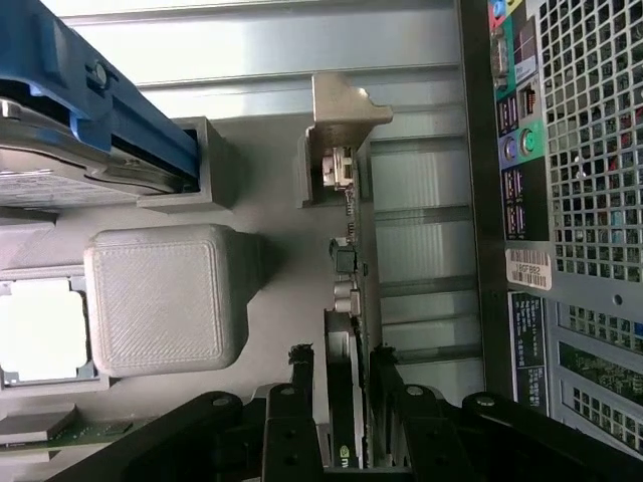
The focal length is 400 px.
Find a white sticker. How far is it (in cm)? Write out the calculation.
Pixel: (527, 265)
Edges: (528, 250), (528, 285)
Apparent span = 285 - 250 = 35 px
Physical span ≈ 1.7 cm
Distance from the camera = focal length · physical span / apparent span = 400 · 1.7 / 35 = 19.4 cm
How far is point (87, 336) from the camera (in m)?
0.20
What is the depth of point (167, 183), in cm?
15.8
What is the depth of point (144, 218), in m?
0.21
